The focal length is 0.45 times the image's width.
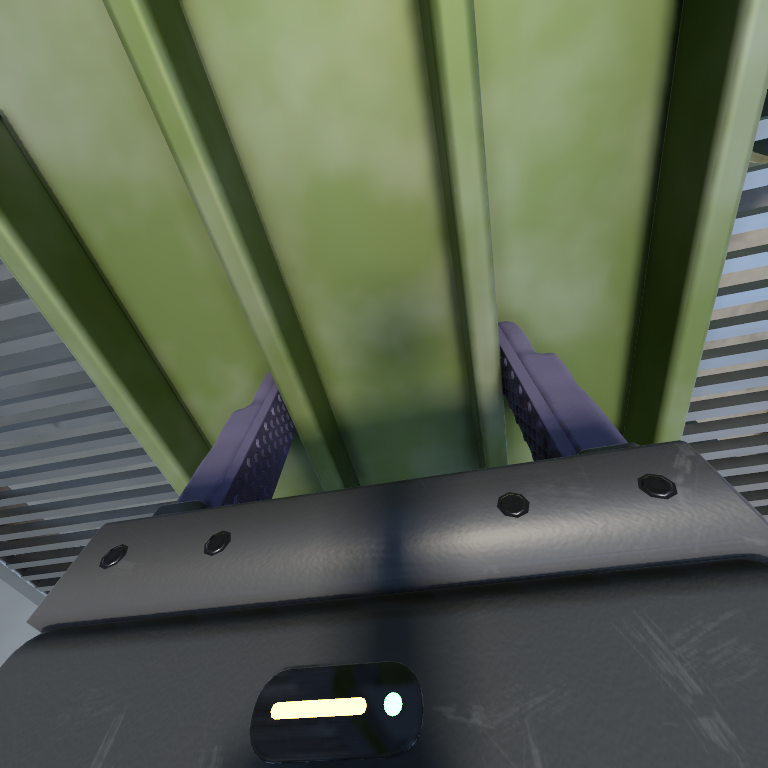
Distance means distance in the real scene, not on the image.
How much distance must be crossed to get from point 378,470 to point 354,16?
166 mm

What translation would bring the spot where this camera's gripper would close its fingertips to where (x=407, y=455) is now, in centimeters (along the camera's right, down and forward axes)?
(0.8, 4.2, 2.6)

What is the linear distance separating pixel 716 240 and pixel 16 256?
202mm

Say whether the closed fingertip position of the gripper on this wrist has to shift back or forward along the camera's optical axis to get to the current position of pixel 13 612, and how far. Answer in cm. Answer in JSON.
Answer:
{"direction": "forward", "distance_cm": 36.3}

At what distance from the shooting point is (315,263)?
0.131 metres

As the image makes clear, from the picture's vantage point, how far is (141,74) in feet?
0.283

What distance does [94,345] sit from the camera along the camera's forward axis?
0.126 m

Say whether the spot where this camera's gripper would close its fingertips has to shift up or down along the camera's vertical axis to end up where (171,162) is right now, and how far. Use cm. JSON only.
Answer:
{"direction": "up", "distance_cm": 6.3}

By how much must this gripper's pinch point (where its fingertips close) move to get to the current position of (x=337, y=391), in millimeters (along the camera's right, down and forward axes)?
(-23, 11, 8)

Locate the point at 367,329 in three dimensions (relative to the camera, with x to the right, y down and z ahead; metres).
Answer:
(-0.007, -0.021, 0.144)

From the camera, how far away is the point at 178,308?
14.2cm

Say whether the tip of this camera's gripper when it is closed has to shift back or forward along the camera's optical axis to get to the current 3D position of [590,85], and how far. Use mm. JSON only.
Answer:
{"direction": "back", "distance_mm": 49}

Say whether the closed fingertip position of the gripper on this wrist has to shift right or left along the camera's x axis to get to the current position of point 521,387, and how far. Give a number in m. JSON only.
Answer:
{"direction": "right", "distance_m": 0.037}

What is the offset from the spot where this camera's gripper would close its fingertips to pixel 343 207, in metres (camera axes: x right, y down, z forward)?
(-0.016, -0.051, -0.031)

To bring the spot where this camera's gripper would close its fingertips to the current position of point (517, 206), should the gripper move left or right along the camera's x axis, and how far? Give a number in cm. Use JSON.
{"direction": "right", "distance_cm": 4.1}

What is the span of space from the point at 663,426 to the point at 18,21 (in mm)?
236

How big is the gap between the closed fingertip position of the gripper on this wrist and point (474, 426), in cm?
4.7

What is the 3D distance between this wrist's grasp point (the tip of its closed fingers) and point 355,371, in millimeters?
15

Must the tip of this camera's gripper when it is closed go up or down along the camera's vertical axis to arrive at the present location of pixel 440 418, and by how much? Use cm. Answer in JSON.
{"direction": "down", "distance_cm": 2.3}

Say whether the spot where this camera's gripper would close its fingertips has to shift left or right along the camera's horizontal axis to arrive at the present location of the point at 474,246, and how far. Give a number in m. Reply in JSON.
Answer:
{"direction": "right", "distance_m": 0.023}
